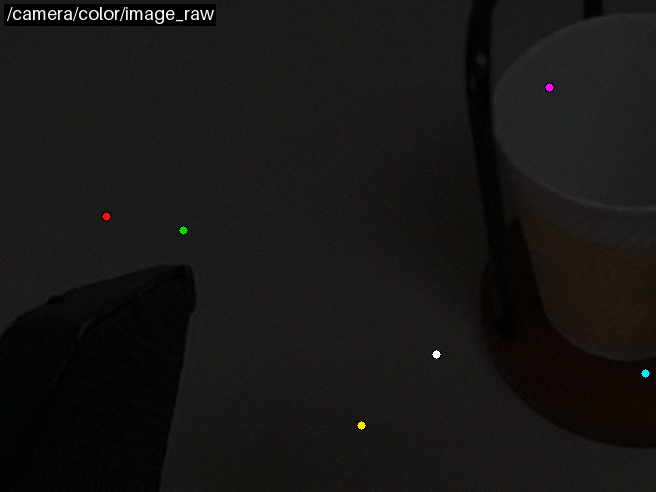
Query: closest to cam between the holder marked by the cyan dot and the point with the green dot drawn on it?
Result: holder marked by the cyan dot
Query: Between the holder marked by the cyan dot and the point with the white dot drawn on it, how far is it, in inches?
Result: 2.7
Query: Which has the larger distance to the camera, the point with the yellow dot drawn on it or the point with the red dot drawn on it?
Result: point with the red dot drawn on it
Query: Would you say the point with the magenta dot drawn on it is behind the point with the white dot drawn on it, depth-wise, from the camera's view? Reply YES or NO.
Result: NO
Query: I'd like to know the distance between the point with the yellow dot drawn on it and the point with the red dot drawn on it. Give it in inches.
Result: 5.7
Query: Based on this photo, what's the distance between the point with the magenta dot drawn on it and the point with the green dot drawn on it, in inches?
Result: 6.5
